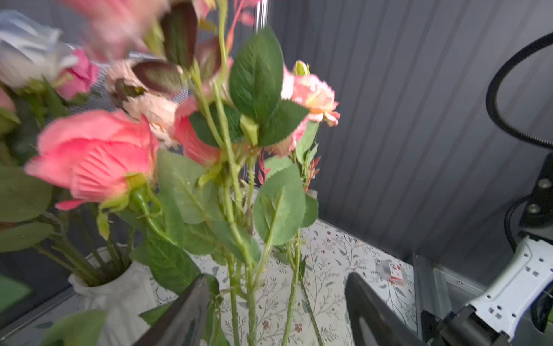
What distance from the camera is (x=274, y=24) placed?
67.7 centimetres

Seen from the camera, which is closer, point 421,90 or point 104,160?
point 104,160

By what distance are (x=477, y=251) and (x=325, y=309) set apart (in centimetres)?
51.3

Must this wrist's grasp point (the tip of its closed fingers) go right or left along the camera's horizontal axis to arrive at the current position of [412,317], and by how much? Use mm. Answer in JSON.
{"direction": "right", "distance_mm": 350}

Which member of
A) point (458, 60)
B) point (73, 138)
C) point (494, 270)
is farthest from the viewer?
point (494, 270)

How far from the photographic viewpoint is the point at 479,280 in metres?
0.614

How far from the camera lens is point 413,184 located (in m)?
0.615

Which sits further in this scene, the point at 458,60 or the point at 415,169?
the point at 415,169

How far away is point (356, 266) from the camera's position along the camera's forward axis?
1.984ft

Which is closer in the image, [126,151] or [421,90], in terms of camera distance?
[126,151]

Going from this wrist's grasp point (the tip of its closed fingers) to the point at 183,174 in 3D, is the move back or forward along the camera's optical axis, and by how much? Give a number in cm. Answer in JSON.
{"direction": "forward", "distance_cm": 5.5}

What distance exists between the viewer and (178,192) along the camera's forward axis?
5.88 inches

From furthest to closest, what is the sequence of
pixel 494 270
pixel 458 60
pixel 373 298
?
1. pixel 494 270
2. pixel 458 60
3. pixel 373 298

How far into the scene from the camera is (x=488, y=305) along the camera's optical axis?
36.3 cm

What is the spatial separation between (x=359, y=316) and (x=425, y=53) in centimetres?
65.0

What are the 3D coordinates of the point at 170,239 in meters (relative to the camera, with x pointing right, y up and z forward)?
(-0.086, -0.050, 0.157)

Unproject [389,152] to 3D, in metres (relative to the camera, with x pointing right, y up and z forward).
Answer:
(0.360, 0.061, 0.621)

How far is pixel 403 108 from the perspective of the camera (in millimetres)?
564

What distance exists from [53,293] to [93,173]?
1.828 feet

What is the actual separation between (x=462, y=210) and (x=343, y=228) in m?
0.375

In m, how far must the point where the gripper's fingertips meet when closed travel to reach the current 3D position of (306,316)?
0.464

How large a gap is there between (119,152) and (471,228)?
84.0cm

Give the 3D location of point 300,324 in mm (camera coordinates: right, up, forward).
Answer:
(54, -327, 448)

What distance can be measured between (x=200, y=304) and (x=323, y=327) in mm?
482

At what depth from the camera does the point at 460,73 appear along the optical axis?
1.578ft

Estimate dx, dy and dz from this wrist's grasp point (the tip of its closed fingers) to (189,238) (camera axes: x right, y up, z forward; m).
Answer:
(-0.071, 0.001, 0.064)

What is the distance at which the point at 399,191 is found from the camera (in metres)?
0.645
